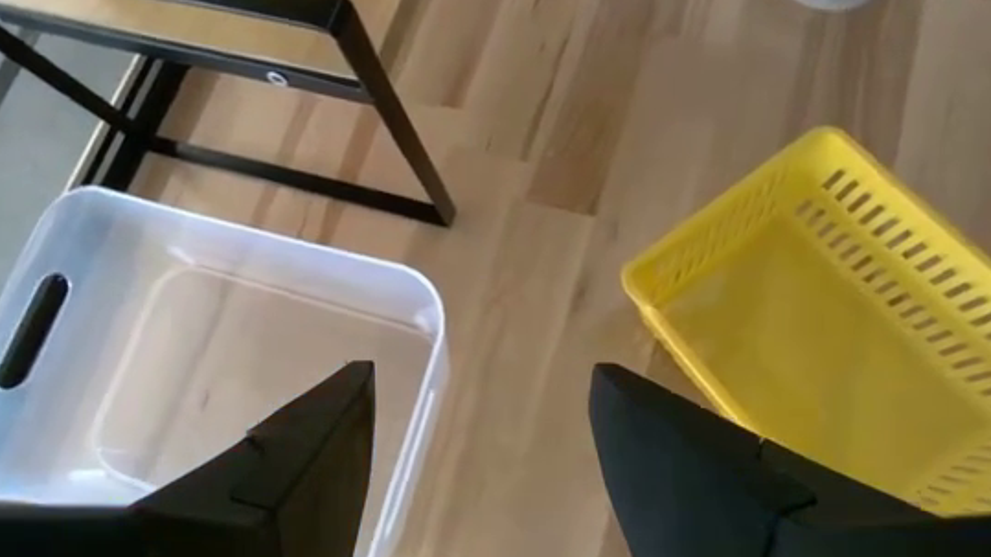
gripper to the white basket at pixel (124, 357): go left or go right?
left

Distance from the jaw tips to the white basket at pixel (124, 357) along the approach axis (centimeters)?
20.6 centimeters

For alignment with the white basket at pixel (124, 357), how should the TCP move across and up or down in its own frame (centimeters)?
19.1 centimeters left and 9.6 centimeters down

